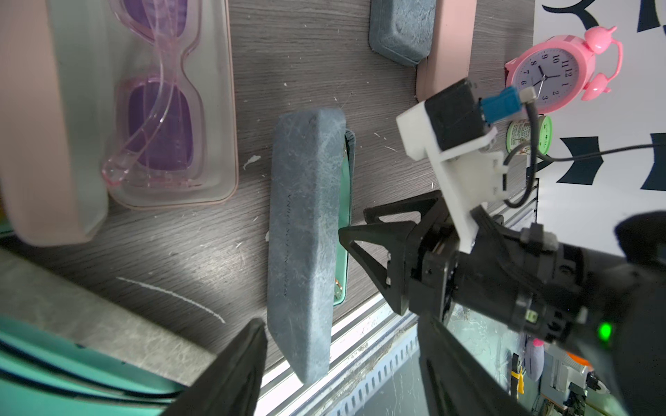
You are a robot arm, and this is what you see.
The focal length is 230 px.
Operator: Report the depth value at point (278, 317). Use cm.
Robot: 17.4 cm.
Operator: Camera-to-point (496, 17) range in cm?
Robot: 37.2 cm.
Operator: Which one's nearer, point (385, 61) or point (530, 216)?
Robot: Point (385, 61).
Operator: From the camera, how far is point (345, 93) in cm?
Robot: 22.7 cm.
